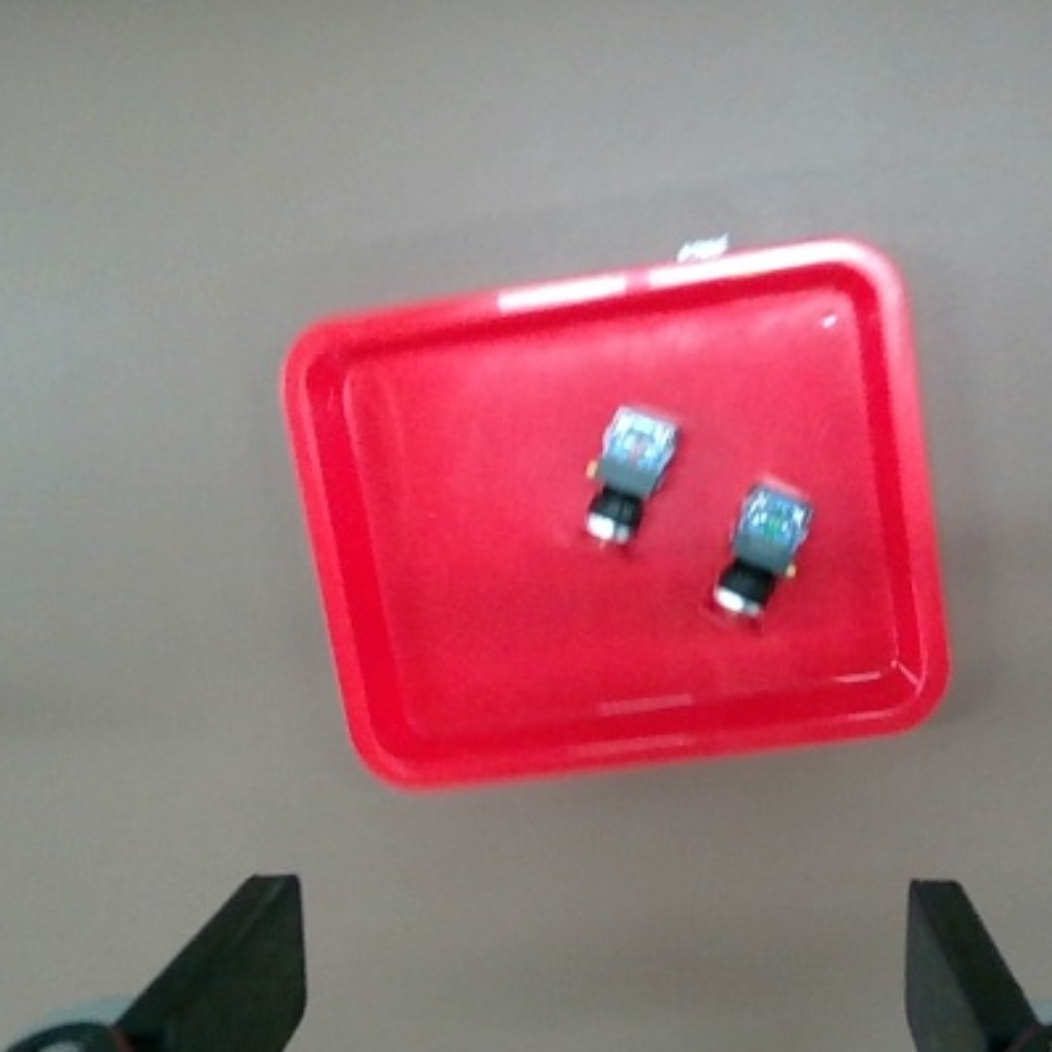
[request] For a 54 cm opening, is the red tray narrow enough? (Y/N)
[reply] Y
